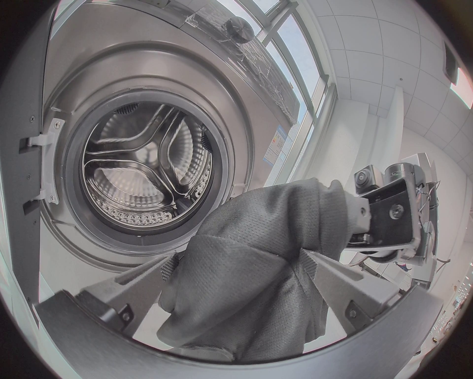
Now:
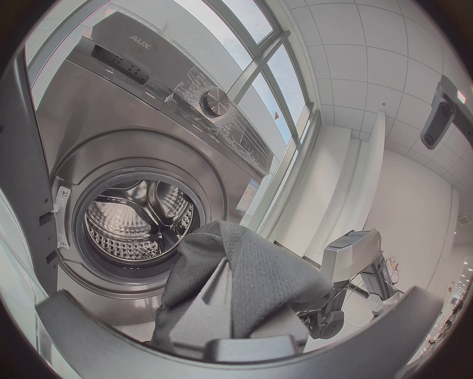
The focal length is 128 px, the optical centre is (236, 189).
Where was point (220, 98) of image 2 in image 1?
[244, 25]
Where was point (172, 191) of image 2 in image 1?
[186, 153]
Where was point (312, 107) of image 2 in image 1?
[327, 80]
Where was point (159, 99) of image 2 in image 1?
[179, 19]
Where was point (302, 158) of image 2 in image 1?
[319, 133]
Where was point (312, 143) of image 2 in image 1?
[328, 117]
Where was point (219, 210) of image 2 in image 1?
[243, 159]
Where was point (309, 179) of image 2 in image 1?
[326, 154]
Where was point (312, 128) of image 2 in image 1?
[328, 101]
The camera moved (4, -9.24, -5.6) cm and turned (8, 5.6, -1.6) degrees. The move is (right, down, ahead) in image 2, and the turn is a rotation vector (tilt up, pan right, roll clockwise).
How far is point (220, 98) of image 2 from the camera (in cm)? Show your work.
Same point in image 1: (244, 25)
Lens distortion: too large to triangulate
Depth ≈ 22.3 cm
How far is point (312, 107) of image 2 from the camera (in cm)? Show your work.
Same point in image 1: (327, 80)
Lens distortion: too large to triangulate
Depth ≈ 211.1 cm
